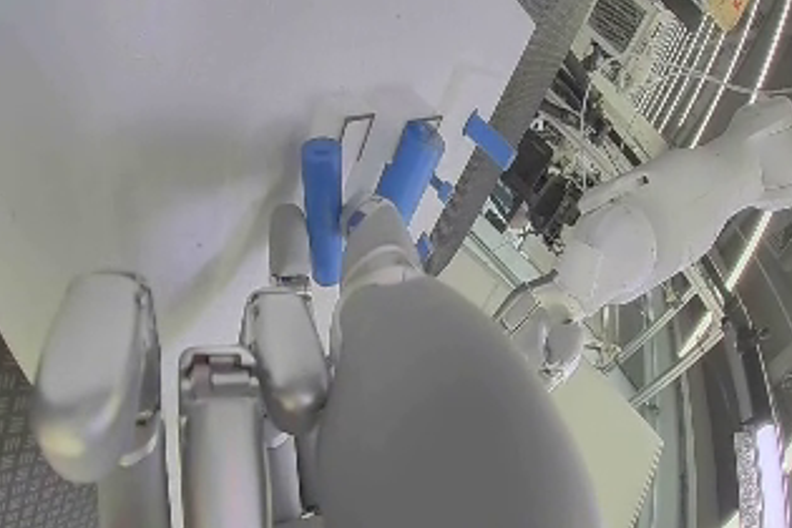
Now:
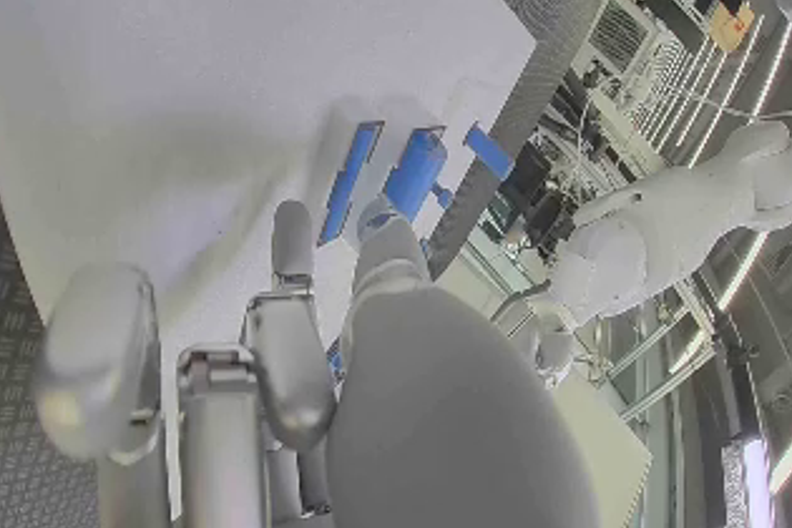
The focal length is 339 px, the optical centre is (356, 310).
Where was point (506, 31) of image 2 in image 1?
[505, 16]
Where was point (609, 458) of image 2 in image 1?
[620, 446]
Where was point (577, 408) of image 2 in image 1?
[585, 396]
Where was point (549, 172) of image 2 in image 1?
[551, 157]
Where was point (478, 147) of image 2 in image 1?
[478, 136]
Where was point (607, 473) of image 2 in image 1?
[617, 461]
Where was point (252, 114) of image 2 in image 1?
[226, 117]
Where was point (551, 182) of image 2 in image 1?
[554, 167]
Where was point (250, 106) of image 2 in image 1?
[222, 109]
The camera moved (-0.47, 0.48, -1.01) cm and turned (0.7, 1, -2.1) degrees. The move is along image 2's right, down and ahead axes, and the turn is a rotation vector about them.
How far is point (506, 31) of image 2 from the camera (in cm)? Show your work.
In image 1: (505, 16)
Lens distortion: too large to triangulate
Depth ~ 20.7 cm
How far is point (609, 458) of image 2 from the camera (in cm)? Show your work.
In image 1: (620, 446)
Lens distortion: too large to triangulate
Depth ~ 101.2 cm
